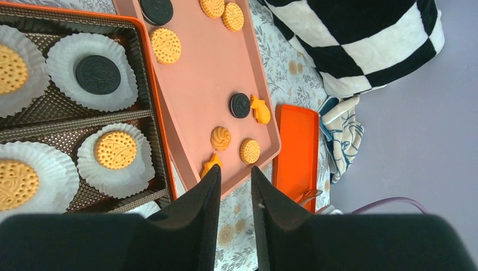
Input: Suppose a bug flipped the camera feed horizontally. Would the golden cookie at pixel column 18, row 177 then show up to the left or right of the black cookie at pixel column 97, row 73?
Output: Right
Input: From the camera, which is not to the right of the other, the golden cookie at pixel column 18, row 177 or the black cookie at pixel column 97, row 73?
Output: The golden cookie
